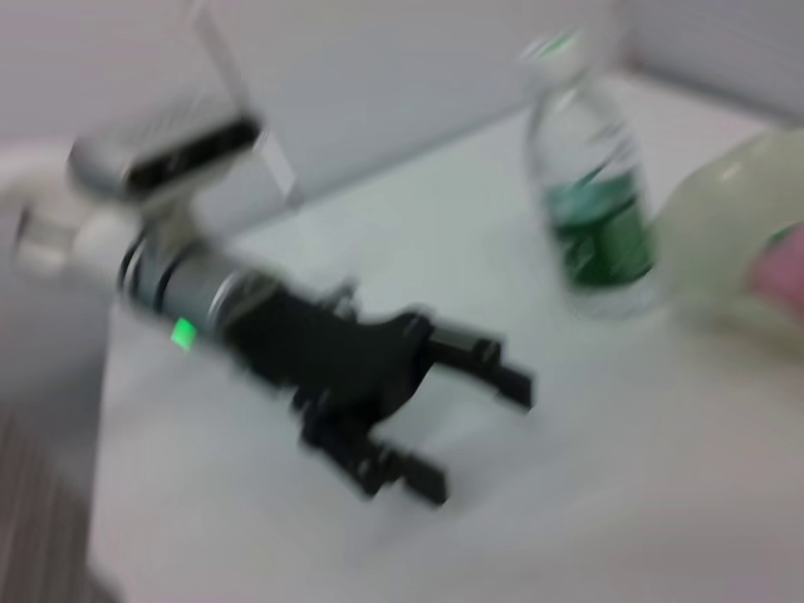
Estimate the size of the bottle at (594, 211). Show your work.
Real span ≈ 17.4 cm
Edge pixels: (552, 39), (621, 317)
Span in the image = sqrt((621 - 552)^2 + (317 - 39)^2) = 286 px
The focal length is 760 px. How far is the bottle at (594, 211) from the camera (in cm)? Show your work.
Depth = focal length * real span / span in the image = 760 * 17.4 / 286 = 46.2 cm
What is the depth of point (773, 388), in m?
0.397
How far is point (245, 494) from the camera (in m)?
0.463
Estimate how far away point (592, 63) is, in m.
0.845
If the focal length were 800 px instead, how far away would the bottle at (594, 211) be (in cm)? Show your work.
Depth = focal length * real span / span in the image = 800 * 17.4 / 286 = 48.7 cm
